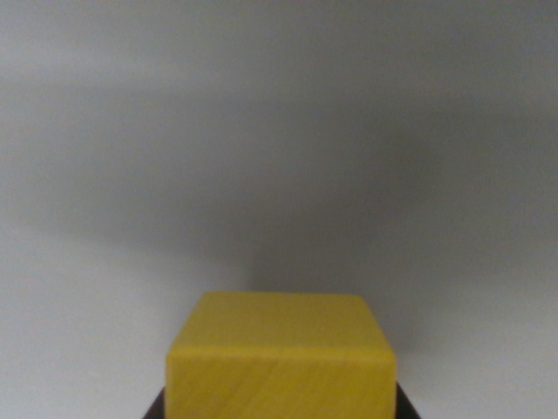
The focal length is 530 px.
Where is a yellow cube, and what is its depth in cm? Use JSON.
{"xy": [281, 353], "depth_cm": 9.9}
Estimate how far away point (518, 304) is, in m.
0.16
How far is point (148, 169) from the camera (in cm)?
15.1
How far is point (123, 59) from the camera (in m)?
0.15
